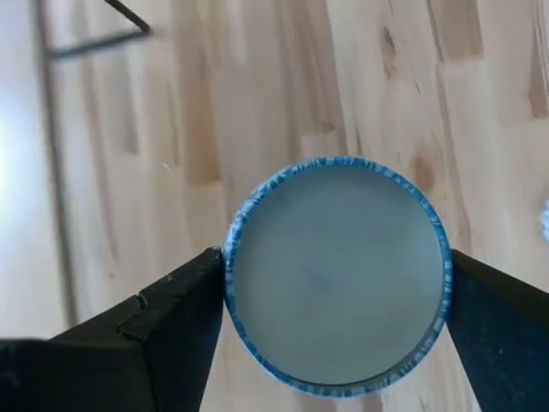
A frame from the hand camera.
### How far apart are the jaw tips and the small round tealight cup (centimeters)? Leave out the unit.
1.0

